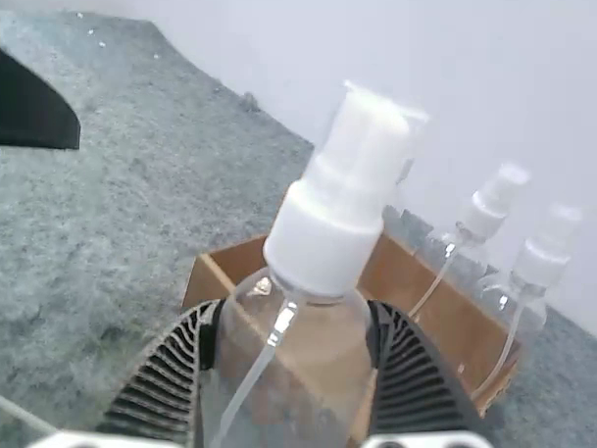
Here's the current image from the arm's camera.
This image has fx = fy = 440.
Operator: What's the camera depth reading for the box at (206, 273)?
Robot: 245 millimeters
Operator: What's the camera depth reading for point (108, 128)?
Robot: 433 millimeters
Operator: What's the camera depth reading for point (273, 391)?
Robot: 100 millimeters
